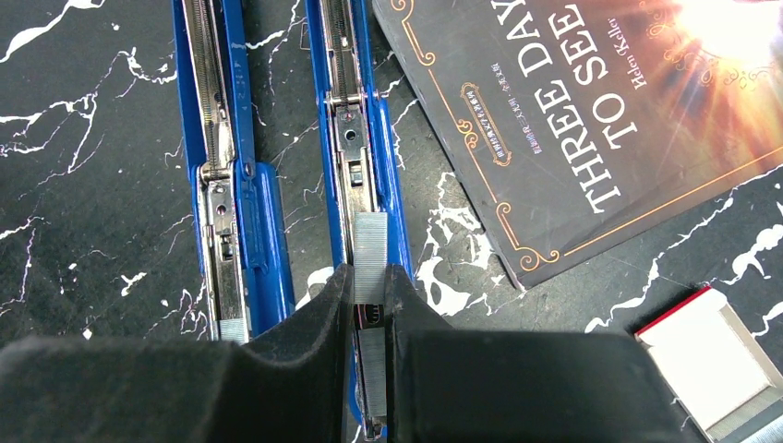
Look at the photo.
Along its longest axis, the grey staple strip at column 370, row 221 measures 35 millimetres.
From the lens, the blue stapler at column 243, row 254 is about 160 millimetres away.
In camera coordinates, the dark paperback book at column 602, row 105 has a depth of 170 millimetres.
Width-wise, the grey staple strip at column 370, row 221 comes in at 12 millimetres.
